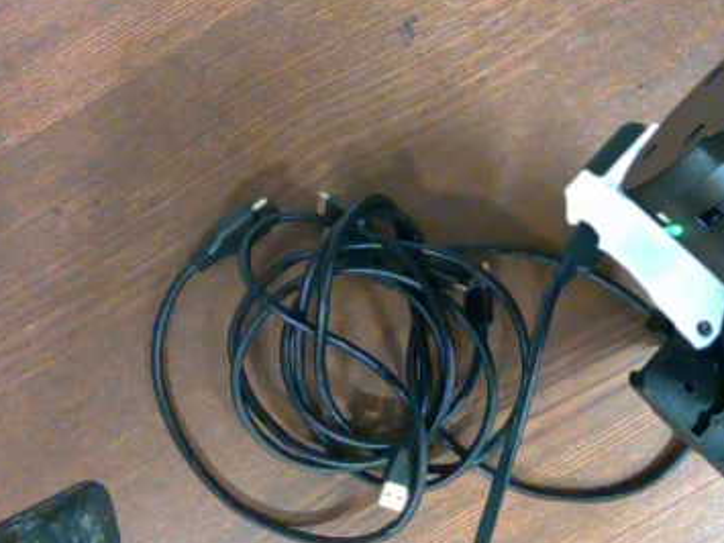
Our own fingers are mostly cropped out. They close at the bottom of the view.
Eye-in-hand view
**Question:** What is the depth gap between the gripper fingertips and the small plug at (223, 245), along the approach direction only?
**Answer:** The small plug at (223, 245) is 24.5 centimetres ahead.

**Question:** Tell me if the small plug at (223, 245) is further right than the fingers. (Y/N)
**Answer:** N.

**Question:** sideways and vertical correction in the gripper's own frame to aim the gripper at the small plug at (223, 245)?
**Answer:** You'd move 11.6 centimetres left and 5.7 centimetres down.

